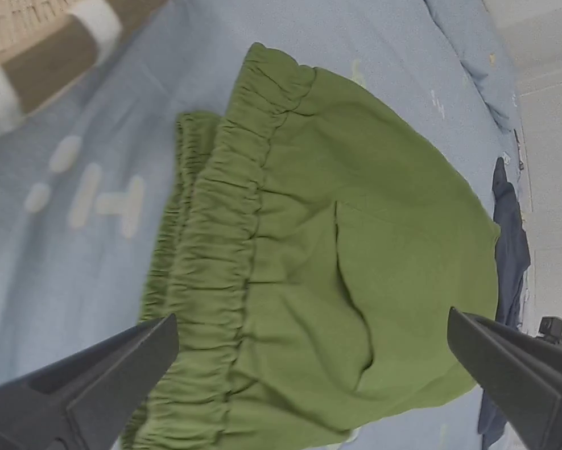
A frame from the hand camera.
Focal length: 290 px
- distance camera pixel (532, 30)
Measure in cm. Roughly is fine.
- 97 cm
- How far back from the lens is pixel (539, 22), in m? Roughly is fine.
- 0.94 m
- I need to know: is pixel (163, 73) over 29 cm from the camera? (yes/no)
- No
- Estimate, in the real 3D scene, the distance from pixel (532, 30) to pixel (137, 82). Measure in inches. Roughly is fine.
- 73 in
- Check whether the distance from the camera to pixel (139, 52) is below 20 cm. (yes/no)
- Yes
